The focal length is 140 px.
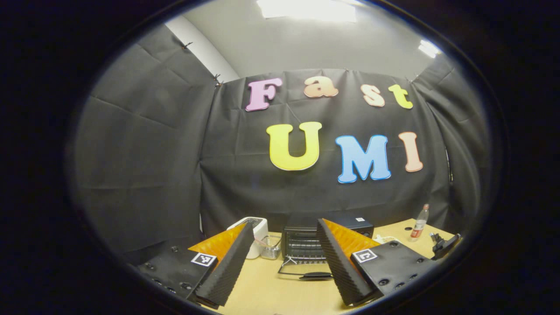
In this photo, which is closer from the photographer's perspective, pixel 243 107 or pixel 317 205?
pixel 317 205

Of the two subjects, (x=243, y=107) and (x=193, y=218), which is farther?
(x=243, y=107)

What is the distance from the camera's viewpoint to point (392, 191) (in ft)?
2.182

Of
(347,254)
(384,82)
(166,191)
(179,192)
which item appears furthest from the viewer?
(384,82)

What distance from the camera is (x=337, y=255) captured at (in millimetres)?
71

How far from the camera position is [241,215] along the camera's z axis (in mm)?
841

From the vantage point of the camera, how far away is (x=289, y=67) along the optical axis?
206.0cm

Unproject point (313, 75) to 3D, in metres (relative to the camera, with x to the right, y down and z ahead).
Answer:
(0.297, -0.857, 0.999)

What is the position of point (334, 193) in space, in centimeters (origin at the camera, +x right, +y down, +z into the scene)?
(31.7, 21.8, 75.6)

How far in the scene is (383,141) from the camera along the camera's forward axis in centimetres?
74.0

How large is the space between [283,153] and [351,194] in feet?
1.645

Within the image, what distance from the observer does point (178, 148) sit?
71.4 centimetres

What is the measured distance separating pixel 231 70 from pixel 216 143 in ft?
7.108

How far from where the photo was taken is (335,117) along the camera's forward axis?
85.1 centimetres

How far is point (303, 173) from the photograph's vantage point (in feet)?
2.643

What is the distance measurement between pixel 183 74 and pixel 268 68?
1.958m

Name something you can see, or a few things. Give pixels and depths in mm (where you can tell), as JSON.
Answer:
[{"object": "small clear container", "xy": [271, 247]}, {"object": "plastic bottle", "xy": [420, 223]}, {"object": "white toaster", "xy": [262, 228], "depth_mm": 561}, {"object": "black electric oven", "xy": [306, 240], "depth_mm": 561}]

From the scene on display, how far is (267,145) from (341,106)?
619 millimetres
